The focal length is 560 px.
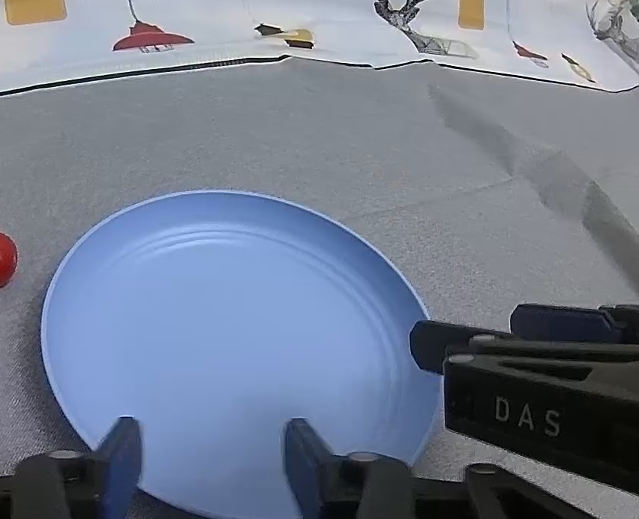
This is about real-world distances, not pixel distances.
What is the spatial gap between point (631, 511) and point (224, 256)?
0.986ft

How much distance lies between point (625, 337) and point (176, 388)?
19.8cm

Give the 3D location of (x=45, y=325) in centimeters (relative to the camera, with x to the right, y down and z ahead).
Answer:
(-12.1, 2.9, 22.5)

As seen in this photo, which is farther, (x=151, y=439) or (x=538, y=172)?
(x=538, y=172)

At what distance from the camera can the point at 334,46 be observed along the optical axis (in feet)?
1.889

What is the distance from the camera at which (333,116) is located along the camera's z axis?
0.479 meters

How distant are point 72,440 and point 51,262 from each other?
0.371 feet

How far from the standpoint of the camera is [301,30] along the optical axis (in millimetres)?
566

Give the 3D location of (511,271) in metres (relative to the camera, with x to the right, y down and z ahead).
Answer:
(0.147, 0.008, 0.408)

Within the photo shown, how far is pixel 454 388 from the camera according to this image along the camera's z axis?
0.468ft

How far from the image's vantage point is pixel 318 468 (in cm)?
10.3

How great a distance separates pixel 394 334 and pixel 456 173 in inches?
8.63

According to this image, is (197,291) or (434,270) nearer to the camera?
(197,291)

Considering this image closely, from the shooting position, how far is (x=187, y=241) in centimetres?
31.4

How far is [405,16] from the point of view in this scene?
728 mm

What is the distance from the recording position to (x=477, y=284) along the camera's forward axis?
384 millimetres

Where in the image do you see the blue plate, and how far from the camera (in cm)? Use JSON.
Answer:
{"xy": [232, 313], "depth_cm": 29.5}

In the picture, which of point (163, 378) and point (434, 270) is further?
point (434, 270)
